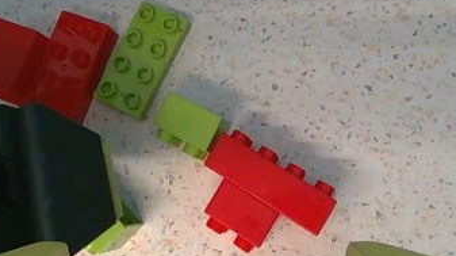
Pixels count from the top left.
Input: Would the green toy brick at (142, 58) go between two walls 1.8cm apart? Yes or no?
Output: No.
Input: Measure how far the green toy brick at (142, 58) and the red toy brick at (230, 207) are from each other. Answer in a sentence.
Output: That's roughly 9.9cm.
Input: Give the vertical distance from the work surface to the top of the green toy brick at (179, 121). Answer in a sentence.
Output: It reaches 3.1cm.
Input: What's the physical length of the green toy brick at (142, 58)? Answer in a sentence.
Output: I'd guess 6.4cm.
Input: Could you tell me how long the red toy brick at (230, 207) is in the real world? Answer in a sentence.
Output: I make the red toy brick at (230, 207) about 3.1cm.
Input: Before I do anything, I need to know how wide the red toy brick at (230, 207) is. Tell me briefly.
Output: Best guess: 1.9cm.
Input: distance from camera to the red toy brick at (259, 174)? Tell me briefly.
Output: 25.5cm, roughly.
